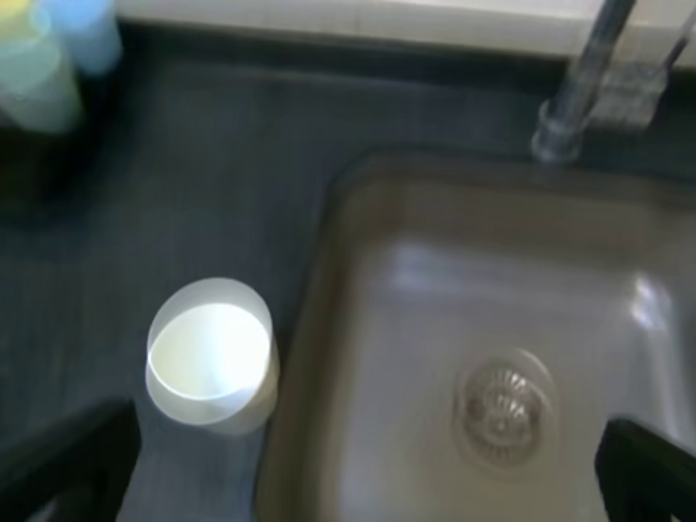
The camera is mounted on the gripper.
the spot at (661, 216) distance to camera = 16.4 in
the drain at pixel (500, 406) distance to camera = 15.2 in
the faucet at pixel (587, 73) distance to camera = 14.0 in
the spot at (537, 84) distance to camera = 23.2 in
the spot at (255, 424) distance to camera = 13.9 in
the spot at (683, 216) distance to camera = 16.5 in
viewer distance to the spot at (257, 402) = 12.8 in
